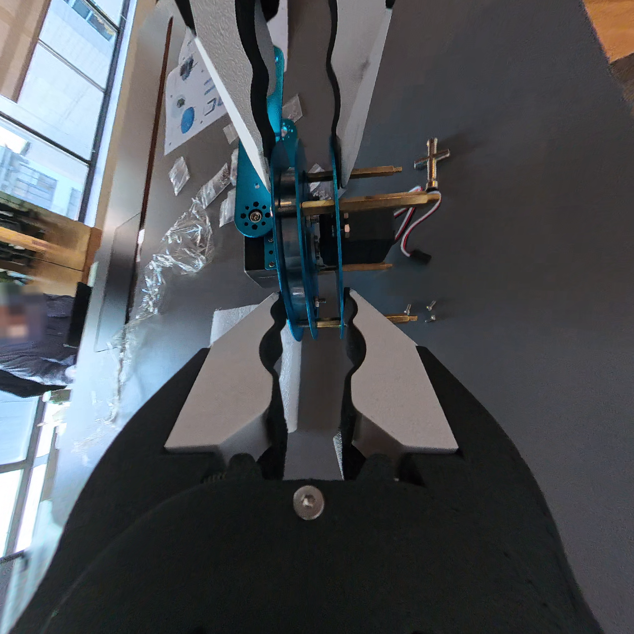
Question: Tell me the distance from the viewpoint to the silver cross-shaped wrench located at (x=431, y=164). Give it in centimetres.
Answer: 21.2 centimetres, roughly.

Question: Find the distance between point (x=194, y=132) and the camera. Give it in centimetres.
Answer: The depth is 45.3 centimetres.

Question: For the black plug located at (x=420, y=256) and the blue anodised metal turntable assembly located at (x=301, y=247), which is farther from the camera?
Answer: The black plug is further.

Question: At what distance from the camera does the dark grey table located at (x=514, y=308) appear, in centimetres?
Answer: Looks like 17.2 centimetres.

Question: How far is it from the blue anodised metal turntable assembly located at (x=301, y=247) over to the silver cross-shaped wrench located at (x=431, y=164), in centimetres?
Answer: It's about 16.1 centimetres.

